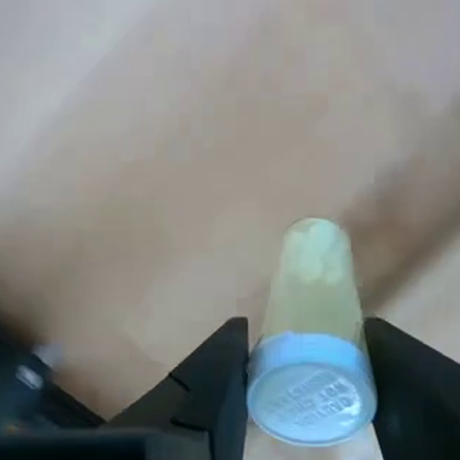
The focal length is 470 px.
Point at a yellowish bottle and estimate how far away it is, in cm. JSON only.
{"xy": [311, 396], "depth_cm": 9.2}
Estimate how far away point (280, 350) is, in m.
0.094
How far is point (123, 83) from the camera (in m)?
0.231
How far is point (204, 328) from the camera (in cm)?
28.1
